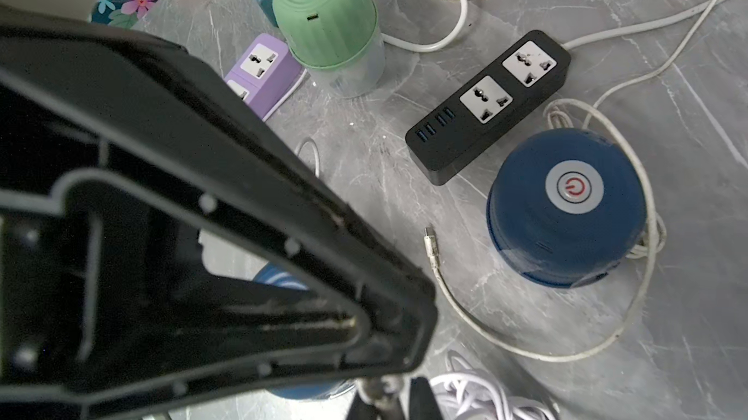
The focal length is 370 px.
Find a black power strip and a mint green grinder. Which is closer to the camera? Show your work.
Black power strip: pixel (525, 76), depth ~ 32.6 cm
Mint green grinder: pixel (325, 7), depth ~ 29.6 cm
Depths: 29.6 < 32.6
Answer: mint green grinder
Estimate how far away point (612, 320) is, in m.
0.276
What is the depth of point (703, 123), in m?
0.308
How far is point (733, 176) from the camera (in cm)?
29.0
